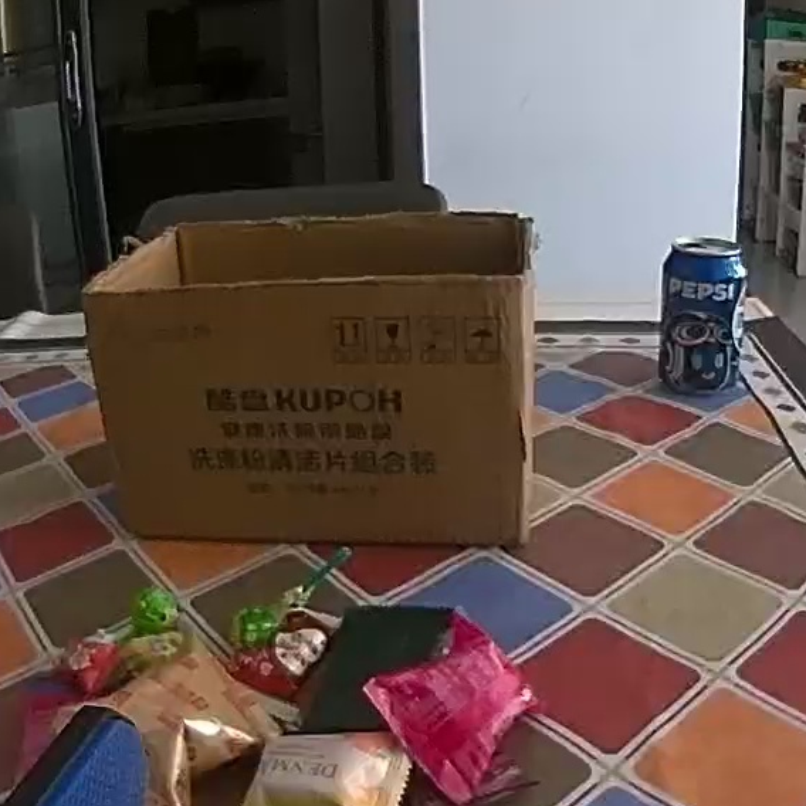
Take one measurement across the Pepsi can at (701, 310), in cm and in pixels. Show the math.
True size: about 11.6 cm
Edge pixels: (698, 394), (704, 238)
Size in the image = sqrt((704 - 698)^2 + (394 - 238)^2) = 156 px
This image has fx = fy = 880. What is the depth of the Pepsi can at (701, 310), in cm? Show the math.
Distance = focal length * true size / size in the image = 880 * 11.6 / 156 = 65.4 cm
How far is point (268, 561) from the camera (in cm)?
45.4
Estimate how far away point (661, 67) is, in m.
1.472
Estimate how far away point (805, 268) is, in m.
3.605
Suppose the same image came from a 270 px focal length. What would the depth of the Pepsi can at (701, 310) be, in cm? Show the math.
Distance = focal length * true size / size in the image = 270 * 11.6 / 156 = 20.1 cm
